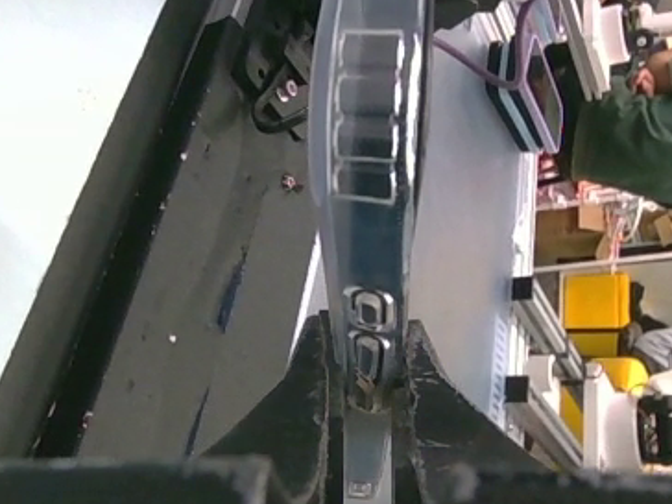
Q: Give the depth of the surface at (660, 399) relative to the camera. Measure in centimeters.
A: 100.7 centimeters
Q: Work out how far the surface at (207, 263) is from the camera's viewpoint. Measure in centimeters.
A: 36.8 centimeters
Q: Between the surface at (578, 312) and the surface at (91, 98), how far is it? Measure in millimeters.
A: 3884 millimeters
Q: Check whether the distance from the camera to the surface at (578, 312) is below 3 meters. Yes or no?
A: no
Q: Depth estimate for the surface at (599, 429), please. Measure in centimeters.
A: 95.8 centimeters
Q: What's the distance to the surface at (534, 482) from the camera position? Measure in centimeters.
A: 3.4 centimeters
